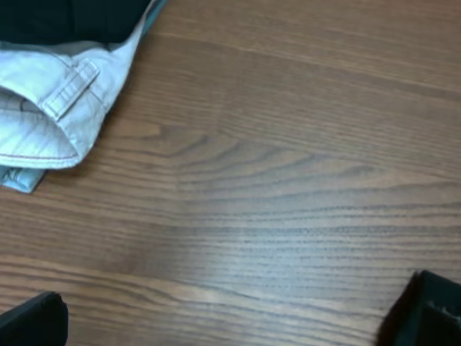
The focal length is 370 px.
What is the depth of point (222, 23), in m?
0.346
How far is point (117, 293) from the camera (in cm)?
27.0
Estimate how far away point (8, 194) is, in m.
0.279
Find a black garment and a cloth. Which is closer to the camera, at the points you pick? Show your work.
Black garment: pixel (40, 11), depth ≈ 21.6 cm
Cloth: pixel (9, 112), depth ≈ 24.1 cm
Compare the depths: 21.6 < 24.1
Closer: black garment
